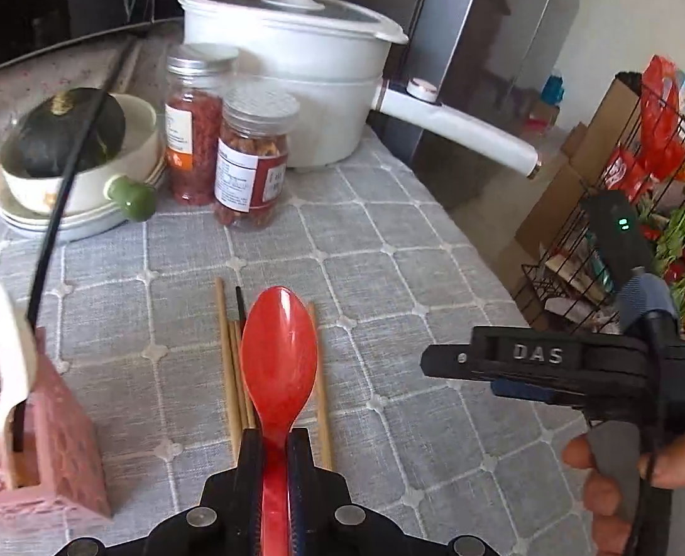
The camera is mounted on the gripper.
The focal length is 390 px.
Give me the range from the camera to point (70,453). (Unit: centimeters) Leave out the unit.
13.0
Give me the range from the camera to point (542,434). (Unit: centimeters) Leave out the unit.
28.3
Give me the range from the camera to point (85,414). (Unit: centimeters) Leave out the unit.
17.9
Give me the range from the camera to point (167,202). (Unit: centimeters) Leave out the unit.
33.9
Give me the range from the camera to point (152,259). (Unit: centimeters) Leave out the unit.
29.2
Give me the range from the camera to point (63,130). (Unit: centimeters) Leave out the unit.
23.4
